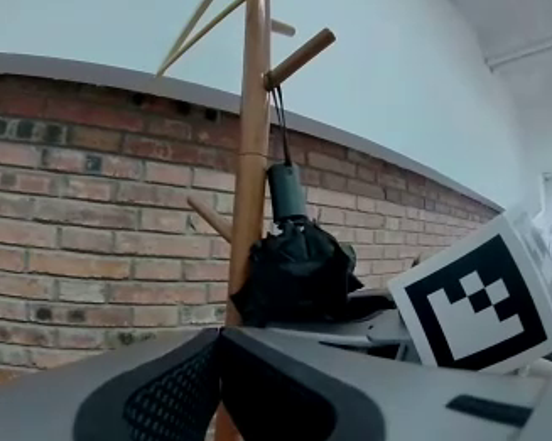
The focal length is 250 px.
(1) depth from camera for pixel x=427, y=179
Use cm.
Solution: 125.9 cm.
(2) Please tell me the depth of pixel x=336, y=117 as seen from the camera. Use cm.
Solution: 67.8 cm.
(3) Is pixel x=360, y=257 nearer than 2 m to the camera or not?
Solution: Yes.
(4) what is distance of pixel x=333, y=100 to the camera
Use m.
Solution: 0.672 m.
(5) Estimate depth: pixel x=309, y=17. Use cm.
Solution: 63.6 cm.
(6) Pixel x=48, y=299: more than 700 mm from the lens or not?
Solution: No.
